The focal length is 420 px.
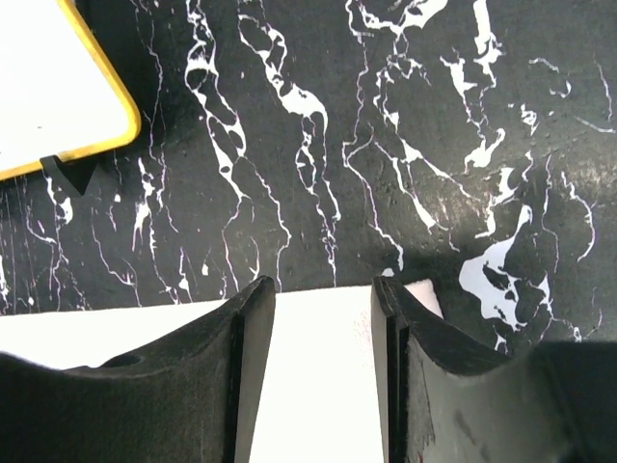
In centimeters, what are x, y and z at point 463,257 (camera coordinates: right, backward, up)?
(7.6, -19.9, -1.3)

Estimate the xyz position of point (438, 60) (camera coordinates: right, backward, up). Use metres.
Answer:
(0.063, -0.199, 0.083)

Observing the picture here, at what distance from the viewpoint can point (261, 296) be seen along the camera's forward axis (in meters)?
0.141

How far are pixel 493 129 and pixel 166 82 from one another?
0.206 m

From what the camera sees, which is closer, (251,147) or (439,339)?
(439,339)

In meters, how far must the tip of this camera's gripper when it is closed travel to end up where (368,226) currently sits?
0.080

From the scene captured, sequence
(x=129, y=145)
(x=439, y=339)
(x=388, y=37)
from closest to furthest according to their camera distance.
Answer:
(x=439, y=339)
(x=388, y=37)
(x=129, y=145)

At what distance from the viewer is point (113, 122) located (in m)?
0.260

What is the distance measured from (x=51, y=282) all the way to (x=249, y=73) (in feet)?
0.781

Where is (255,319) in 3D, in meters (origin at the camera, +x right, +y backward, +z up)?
(-0.016, -0.131, -0.027)

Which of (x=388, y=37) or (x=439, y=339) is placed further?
(x=388, y=37)

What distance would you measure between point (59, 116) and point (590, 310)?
1.026ft

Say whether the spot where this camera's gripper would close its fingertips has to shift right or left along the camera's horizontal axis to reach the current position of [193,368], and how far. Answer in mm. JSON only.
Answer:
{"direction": "left", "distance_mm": 25}

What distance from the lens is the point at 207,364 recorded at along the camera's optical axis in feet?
0.274

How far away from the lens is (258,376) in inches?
5.37

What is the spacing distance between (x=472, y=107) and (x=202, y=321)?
159mm

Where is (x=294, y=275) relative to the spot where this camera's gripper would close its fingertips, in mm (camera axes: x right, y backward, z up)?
(-13, -95, -7)

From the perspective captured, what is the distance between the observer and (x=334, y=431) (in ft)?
0.695

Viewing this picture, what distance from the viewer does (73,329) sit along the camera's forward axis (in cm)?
32.4

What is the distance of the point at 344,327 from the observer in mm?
224

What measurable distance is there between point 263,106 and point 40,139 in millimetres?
155

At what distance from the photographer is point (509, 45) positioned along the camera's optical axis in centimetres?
18.4

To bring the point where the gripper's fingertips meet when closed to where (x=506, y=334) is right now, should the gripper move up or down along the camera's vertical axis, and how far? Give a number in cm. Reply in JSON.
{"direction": "down", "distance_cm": 3.0}

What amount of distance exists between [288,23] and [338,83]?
0.048m

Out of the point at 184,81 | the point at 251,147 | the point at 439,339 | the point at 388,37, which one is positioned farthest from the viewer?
the point at 184,81

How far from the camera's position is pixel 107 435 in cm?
5.4

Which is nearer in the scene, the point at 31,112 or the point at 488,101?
the point at 488,101
